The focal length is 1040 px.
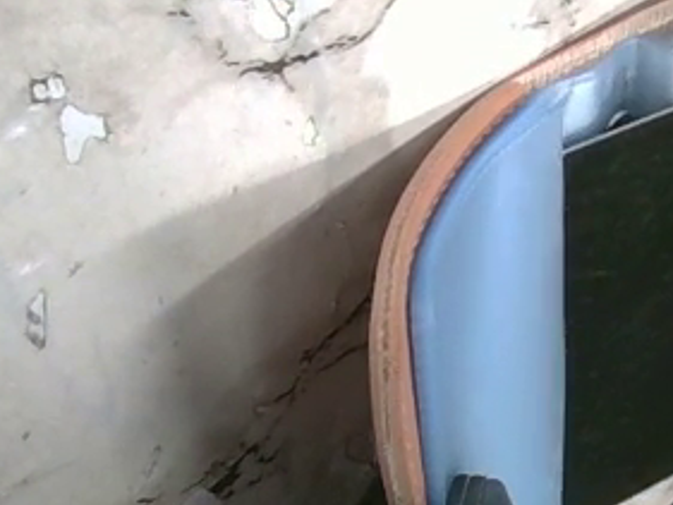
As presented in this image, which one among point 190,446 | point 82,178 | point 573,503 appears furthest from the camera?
point 573,503

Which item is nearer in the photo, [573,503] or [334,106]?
[334,106]

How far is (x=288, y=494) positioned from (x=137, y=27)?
6.5 cm

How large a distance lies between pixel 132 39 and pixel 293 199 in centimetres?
2.8

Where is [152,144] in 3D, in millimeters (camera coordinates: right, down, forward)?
(-17, -10, 105)

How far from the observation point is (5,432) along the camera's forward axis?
104mm

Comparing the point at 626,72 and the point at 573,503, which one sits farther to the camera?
the point at 573,503

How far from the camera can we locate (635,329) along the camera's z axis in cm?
17.1

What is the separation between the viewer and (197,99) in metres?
0.11

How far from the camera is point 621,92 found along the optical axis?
15.6cm

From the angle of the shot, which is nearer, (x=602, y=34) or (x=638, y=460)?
(x=602, y=34)

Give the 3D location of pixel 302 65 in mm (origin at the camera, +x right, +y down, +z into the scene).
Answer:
(-3, -20, 115)

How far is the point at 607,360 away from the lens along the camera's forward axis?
0.17 meters

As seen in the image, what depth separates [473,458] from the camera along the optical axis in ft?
0.47

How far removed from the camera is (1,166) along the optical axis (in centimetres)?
9.5

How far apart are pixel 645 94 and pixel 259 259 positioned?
0.07 meters

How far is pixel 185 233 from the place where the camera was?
0.11m

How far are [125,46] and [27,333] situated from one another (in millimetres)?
28

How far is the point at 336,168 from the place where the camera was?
12.3 centimetres

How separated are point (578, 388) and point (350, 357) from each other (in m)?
0.05

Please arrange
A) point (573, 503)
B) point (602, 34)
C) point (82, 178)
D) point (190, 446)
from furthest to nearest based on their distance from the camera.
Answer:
point (573, 503), point (602, 34), point (190, 446), point (82, 178)

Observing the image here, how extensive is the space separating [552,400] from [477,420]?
2.7 centimetres

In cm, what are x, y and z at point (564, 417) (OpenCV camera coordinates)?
(3.9, 2.8, 17.4)
